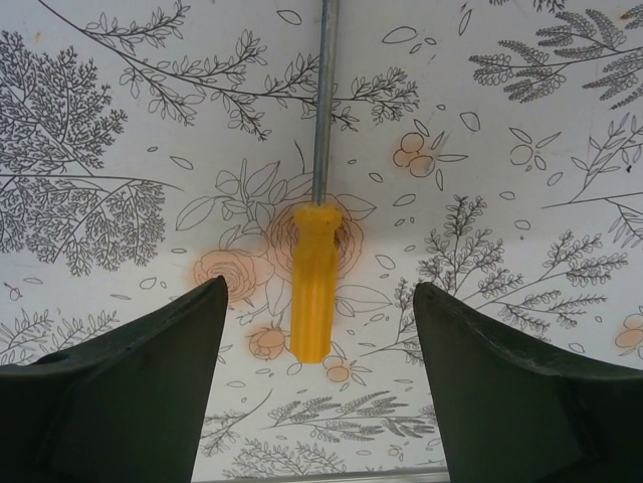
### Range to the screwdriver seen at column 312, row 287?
15.5cm

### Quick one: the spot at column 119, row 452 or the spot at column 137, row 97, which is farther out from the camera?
the spot at column 137, row 97

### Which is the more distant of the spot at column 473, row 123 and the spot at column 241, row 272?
the spot at column 241, row 272

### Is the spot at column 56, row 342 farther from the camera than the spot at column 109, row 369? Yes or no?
yes

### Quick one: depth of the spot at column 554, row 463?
6.4cm

